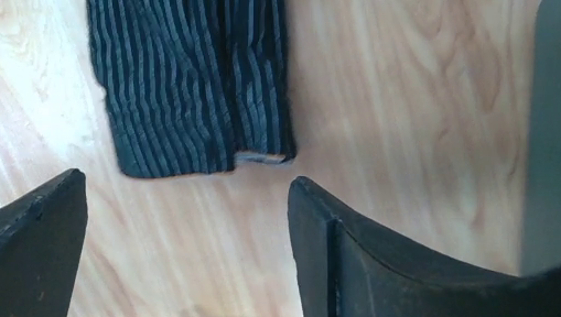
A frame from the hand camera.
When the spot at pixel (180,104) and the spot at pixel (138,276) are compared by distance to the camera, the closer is the spot at pixel (180,104).
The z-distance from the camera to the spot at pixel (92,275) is 28.5 cm.
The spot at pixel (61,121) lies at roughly 24.3 cm from the camera.
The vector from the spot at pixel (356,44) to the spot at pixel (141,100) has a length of 9.4 cm.
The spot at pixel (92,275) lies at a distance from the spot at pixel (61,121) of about 10.3 cm.
